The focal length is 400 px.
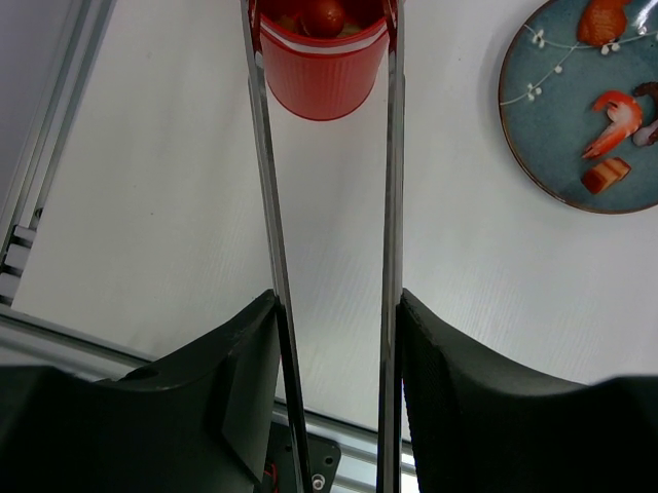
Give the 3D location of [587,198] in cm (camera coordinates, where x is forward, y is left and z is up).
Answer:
(36.7, -23.4, 4.5)

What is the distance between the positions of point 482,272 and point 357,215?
13.3 centimetres

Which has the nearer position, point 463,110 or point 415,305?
point 415,305

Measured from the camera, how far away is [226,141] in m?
0.38

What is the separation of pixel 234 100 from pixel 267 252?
0.15 metres

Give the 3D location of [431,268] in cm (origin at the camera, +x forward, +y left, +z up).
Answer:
(38.5, -9.3, -2.0)

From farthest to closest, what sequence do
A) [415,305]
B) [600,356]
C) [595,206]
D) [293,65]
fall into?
[600,356]
[595,206]
[293,65]
[415,305]

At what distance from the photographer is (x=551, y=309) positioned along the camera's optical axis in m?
0.39

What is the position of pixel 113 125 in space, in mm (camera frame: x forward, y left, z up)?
(374, 208, 114)

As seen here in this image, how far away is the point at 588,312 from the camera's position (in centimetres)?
38.9

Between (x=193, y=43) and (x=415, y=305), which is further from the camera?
(x=193, y=43)

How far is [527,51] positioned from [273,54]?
24.7 cm

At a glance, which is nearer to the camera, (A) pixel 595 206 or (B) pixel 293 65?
(B) pixel 293 65

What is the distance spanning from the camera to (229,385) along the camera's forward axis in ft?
0.27

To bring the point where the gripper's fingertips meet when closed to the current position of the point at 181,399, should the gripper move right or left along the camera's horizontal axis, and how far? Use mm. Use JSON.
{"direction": "left", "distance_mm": 23}

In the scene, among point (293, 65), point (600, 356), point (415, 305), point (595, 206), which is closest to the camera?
point (415, 305)

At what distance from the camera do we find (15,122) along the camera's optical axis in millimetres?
372

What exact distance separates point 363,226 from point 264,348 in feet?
0.90

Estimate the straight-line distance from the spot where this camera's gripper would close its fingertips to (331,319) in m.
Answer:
0.24

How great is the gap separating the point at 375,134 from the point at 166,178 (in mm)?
202

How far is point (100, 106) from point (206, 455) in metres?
0.40

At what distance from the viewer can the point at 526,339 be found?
388mm

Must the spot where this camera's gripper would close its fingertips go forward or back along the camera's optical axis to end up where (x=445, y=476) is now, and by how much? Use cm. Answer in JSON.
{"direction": "back", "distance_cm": 6.9}

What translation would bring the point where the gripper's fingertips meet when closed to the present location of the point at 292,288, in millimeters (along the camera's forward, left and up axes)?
(232, 41, -20)

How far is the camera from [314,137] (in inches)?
14.97

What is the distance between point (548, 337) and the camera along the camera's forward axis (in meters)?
0.39

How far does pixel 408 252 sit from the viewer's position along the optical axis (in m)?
0.38
